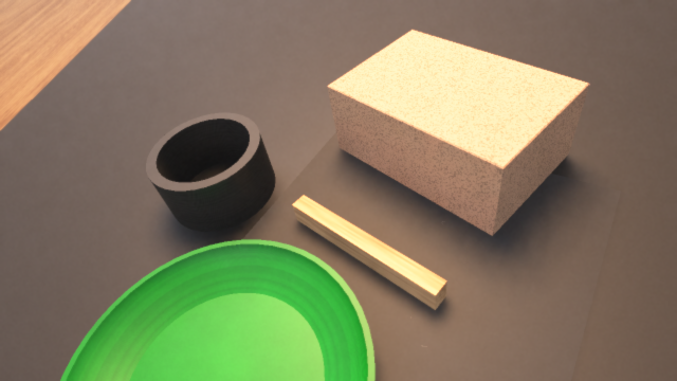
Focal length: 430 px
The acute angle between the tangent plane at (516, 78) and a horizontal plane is 0°.
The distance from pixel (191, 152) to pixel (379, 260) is 20.3 cm.
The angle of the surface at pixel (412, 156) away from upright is 0°.
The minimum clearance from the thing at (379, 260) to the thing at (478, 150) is 5.8 cm.
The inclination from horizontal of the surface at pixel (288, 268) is 36°.
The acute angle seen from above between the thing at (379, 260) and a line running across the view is 42°.
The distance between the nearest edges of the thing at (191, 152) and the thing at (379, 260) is 3.5 cm.
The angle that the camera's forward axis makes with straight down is 44°.
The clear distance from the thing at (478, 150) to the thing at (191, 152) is 6.2 cm.
